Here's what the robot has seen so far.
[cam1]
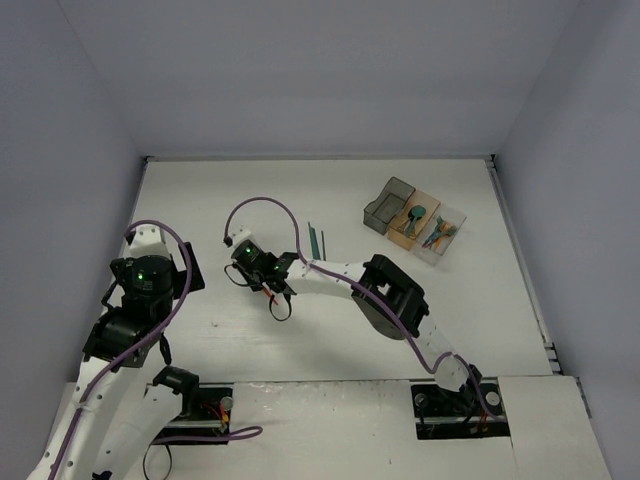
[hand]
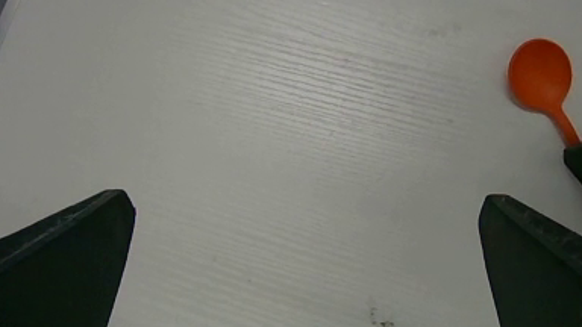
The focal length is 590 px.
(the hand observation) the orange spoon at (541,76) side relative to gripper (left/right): right
